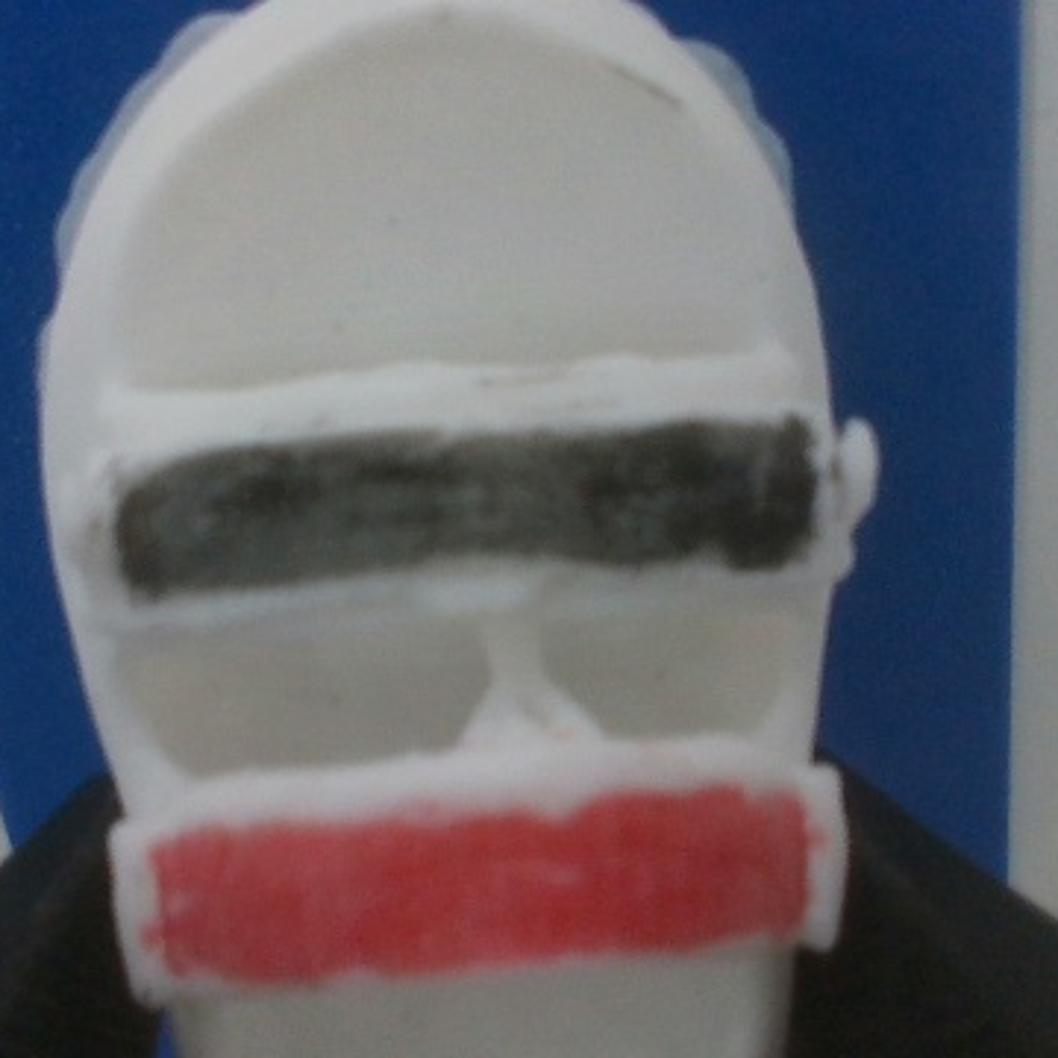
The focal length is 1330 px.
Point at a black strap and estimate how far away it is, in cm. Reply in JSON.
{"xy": [465, 506], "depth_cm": 8.2}
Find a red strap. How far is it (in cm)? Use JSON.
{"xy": [474, 889], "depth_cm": 8.2}
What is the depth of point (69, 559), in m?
0.089
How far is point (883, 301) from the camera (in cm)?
14.9
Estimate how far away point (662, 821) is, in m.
0.084
